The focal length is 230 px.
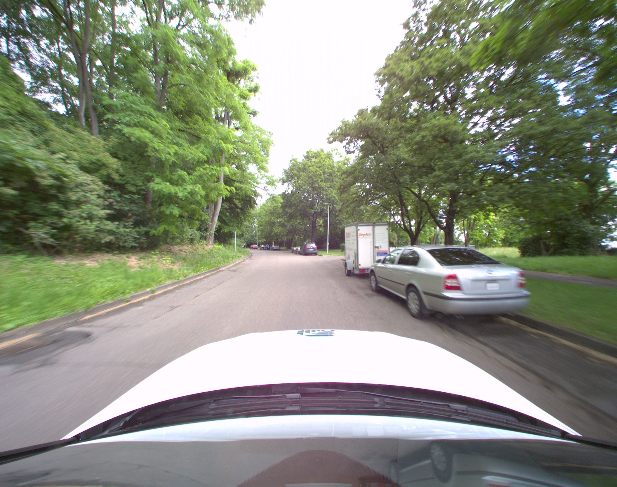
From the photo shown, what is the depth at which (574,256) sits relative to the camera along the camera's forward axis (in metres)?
14.7

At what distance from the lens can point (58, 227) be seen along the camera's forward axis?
7.03m

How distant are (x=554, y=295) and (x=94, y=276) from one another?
11.3m

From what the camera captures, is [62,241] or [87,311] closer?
[87,311]

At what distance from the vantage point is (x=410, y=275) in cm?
484

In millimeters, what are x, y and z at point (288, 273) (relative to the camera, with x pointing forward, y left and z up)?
(11441, 1196, -1517)

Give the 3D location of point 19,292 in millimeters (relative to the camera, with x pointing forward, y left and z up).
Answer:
(4392, 5584, -954)

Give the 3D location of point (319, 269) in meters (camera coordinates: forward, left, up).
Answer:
(12.76, -0.37, -1.50)

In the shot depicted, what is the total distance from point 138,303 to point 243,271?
6306mm

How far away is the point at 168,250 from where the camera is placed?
12.1 meters

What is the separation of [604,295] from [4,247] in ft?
49.1

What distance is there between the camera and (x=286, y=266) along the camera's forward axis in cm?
1465

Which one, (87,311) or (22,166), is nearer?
(87,311)

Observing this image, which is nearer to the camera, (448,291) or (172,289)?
(448,291)

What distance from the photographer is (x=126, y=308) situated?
5.54 m

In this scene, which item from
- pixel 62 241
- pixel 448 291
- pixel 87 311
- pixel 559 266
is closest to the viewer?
pixel 448 291

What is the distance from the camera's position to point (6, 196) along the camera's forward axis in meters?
5.23

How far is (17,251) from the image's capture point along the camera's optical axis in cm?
616

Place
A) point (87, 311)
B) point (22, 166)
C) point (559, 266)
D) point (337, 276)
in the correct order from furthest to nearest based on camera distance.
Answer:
point (559, 266) → point (337, 276) → point (22, 166) → point (87, 311)

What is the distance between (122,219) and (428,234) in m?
31.2

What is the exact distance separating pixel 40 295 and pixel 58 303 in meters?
0.43

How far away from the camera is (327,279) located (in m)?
9.59

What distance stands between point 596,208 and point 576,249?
15.6 feet
